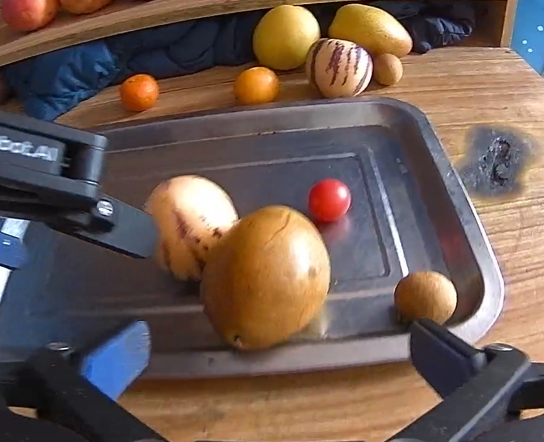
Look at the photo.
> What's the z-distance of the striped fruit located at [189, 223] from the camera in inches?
8.0 in.
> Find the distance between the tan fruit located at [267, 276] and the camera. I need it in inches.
6.9 in.
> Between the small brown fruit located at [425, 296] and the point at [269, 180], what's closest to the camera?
The small brown fruit located at [425, 296].
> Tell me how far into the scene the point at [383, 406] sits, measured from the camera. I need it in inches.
6.9 in.
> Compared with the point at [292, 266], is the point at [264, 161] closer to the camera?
No.
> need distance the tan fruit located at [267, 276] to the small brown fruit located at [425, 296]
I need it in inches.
2.9 in.
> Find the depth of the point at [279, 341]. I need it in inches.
7.3 in.
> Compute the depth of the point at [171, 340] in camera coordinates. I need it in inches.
8.1 in.
